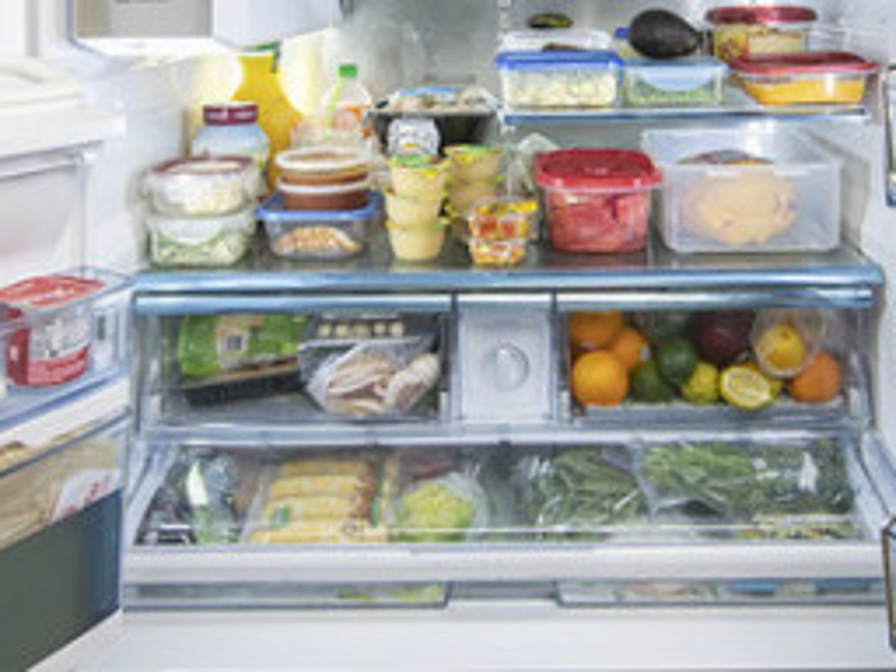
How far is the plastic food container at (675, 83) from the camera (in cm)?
174.2
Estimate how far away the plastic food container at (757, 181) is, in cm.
179.4
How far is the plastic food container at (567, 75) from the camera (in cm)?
173.0
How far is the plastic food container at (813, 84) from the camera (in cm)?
169.0
